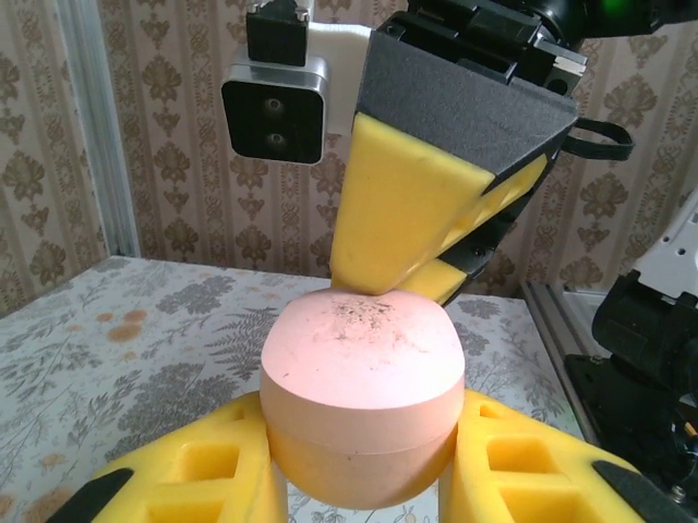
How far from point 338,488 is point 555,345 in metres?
0.546

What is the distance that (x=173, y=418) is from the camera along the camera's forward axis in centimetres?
40.8

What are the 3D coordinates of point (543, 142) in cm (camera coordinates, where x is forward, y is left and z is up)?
(9.7, -4.4, 2.8)

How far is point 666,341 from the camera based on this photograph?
1.116 feet

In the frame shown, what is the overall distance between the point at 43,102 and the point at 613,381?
2.706 feet

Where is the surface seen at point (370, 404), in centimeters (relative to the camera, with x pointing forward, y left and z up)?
(6.5, -0.3, -2.2)

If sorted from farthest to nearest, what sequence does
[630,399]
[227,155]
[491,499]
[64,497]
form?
[227,155], [630,399], [64,497], [491,499]

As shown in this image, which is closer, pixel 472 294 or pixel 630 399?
pixel 630 399

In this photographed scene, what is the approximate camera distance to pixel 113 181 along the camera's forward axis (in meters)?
0.744

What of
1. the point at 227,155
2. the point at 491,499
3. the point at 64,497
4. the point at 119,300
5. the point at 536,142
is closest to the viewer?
the point at 491,499

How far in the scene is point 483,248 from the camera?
17.9 cm

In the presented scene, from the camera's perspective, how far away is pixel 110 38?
2.194ft

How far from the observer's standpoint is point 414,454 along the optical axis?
2.69 inches

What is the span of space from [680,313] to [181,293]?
599 millimetres

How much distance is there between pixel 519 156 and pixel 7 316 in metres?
0.686

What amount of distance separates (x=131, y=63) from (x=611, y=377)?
79.4cm

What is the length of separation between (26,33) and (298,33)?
0.660m

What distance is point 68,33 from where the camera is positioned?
649mm

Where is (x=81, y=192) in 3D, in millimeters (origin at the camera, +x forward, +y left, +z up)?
(712, 459, 118)

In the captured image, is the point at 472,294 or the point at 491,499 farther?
the point at 472,294

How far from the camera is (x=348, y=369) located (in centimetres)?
7.1

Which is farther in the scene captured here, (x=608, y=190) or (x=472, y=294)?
(x=472, y=294)

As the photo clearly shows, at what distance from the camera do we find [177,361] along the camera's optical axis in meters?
0.489
